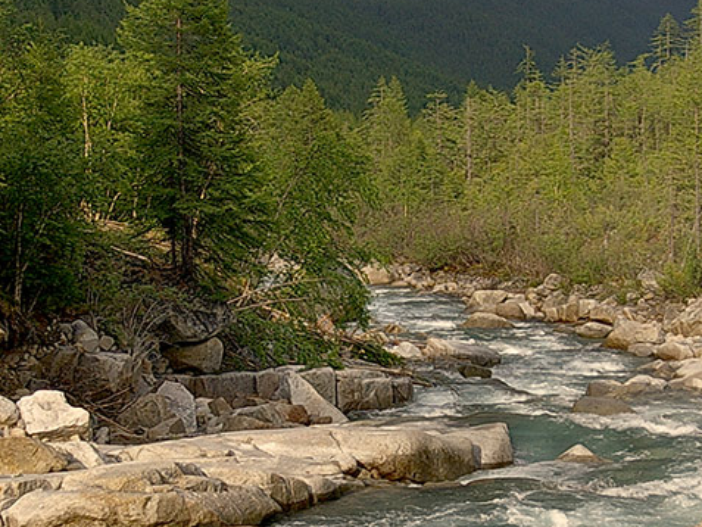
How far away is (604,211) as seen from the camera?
64.4 metres

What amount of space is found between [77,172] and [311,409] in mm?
7244

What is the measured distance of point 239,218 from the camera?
28.1m

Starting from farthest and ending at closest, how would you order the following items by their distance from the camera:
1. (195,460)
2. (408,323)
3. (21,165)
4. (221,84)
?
(408,323)
(221,84)
(21,165)
(195,460)

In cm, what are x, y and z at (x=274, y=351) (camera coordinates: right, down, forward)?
(-194, 227, 2818)

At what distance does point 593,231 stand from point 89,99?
37371mm

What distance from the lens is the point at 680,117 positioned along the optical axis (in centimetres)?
7354

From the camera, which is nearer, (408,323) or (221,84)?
(221,84)

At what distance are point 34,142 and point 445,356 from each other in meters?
15.2

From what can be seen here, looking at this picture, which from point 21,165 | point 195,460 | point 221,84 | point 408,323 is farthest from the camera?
point 408,323

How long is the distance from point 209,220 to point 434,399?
24.6 feet

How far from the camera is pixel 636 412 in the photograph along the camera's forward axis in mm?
25875

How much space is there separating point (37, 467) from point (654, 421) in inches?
564

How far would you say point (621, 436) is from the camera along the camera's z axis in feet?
76.8

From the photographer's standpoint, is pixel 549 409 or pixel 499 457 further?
pixel 549 409

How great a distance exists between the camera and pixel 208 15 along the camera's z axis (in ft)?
89.5

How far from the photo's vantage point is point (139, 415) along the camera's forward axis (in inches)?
846

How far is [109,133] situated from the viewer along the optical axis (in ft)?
97.9

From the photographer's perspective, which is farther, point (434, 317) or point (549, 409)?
point (434, 317)

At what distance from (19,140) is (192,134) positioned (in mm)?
5231

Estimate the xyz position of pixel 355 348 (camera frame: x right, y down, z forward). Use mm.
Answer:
(171, 2459, 31309)

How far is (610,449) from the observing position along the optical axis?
22.2 m

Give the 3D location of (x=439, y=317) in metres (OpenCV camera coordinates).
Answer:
(4.10, 2.46, 49.02)
